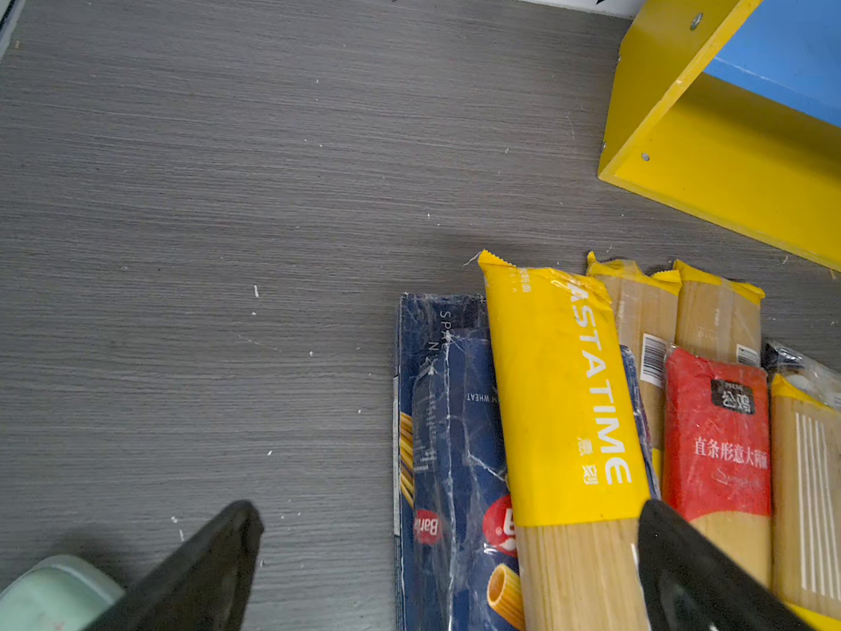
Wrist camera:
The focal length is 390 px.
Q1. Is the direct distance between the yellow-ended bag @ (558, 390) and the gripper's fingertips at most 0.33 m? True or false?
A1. true

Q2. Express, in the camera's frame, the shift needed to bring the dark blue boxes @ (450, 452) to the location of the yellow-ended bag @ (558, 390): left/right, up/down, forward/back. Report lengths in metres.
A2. right by 0.062 m, then up by 0.030 m, then forward by 0.008 m

